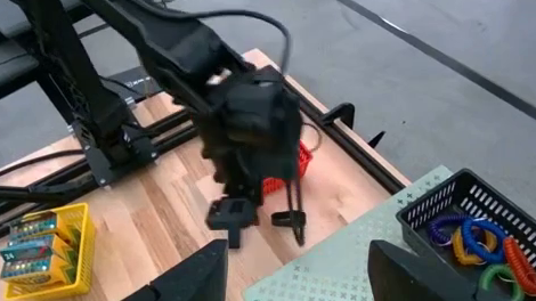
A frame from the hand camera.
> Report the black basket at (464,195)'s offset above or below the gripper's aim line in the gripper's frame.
down by 104 millimeters
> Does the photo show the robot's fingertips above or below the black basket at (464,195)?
below
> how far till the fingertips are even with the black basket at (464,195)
around 317 millimeters
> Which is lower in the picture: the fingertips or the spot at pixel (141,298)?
the spot at pixel (141,298)
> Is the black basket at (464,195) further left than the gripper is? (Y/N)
N
